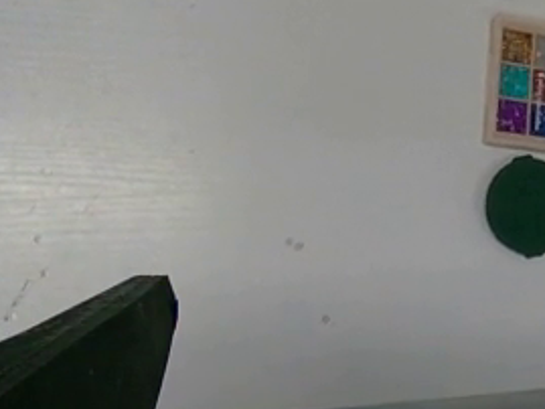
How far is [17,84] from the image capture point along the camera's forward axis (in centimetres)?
38.9

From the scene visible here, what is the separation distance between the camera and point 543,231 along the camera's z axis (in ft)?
1.344

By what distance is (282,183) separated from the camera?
40.1 centimetres

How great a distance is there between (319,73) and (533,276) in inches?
6.18

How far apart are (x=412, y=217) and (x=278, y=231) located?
69 mm

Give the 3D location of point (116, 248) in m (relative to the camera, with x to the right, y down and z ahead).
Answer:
(-0.071, 0.021, 0.390)

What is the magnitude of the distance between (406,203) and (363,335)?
0.232 ft

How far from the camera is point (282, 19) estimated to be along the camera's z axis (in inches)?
15.96

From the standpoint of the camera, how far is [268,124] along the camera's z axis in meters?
0.402

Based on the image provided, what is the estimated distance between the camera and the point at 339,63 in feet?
1.337

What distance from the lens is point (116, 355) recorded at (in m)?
0.129

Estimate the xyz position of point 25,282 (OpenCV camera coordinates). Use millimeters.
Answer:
(-110, 36, 386)

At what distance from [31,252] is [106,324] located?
273 millimetres

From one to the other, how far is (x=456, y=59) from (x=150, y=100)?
158 mm

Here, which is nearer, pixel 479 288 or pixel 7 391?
pixel 7 391

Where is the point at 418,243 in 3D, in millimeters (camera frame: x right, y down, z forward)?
(76, 21, 407)

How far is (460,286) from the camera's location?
409 millimetres

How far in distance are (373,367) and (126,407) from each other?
0.283 metres

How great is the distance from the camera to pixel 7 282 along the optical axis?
1.262 ft
